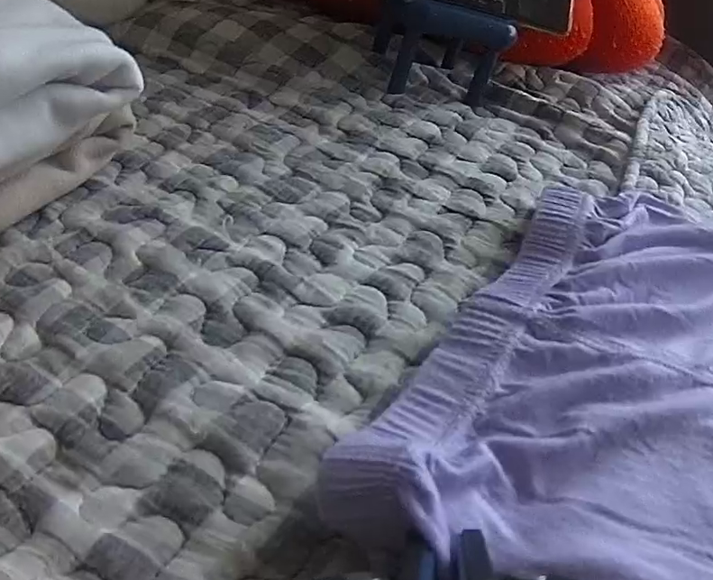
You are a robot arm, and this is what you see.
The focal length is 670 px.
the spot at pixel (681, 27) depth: 64.2cm
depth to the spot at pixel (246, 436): 19.1cm
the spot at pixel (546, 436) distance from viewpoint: 19.1cm
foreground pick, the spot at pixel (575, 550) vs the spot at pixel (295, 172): The spot at pixel (575, 550)
